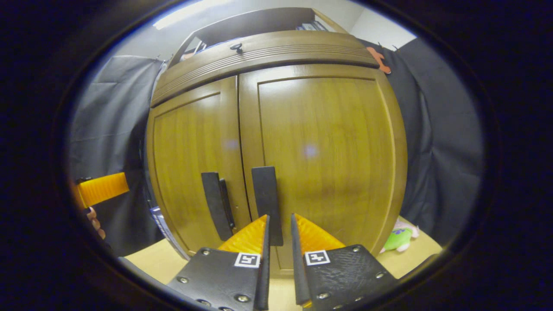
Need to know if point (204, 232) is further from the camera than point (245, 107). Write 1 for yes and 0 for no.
1
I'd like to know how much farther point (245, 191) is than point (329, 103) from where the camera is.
33 mm.
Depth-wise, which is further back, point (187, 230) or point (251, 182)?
Point (187, 230).
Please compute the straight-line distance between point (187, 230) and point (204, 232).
65 mm.
